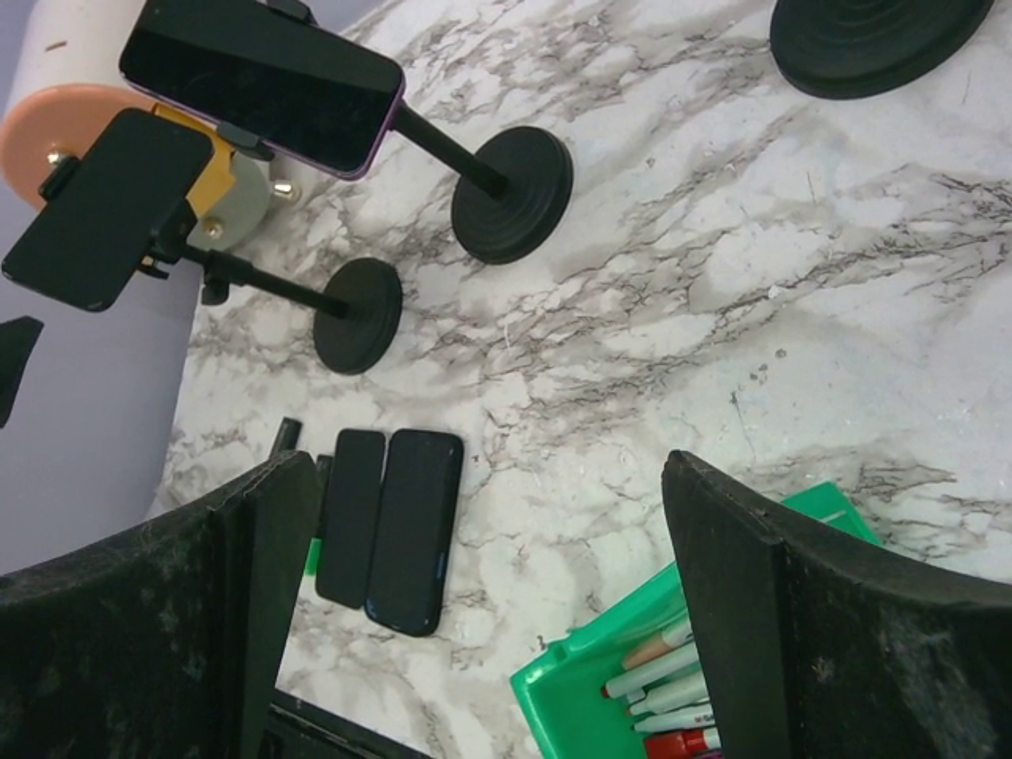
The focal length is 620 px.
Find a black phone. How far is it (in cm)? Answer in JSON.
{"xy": [356, 470], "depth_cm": 52.9}
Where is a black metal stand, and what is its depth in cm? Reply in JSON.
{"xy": [514, 188], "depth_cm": 47.6}
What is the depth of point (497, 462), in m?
0.45
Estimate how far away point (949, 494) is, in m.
0.28
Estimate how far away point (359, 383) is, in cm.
56.8
